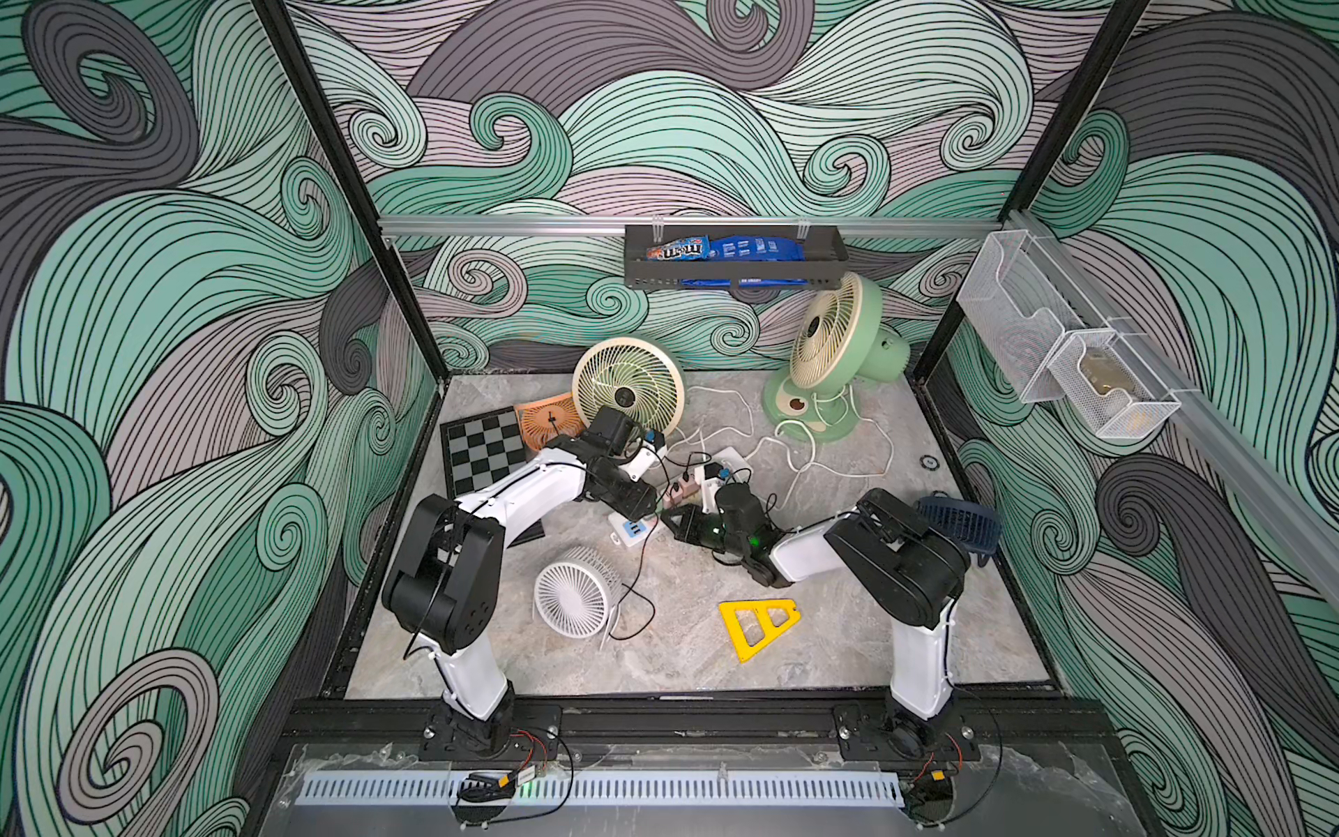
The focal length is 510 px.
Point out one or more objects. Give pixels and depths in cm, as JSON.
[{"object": "white round desk fan", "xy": [575, 597], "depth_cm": 78.7}, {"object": "yellow triangle ruler", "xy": [770, 632], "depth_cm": 83.3}, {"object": "white cable of round fan", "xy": [701, 436], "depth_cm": 109.8}, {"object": "white perforated cable duct", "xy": [313, 787], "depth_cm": 71.2}, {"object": "blue candy packet", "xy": [735, 247], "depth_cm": 93.2}, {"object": "green pedestal desk fan", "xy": [840, 347], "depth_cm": 88.0}]
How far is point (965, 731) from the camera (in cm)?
74.4
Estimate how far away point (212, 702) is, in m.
0.64
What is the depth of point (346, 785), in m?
0.71
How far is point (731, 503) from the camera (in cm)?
76.3
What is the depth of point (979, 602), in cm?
88.1
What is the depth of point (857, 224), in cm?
96.6
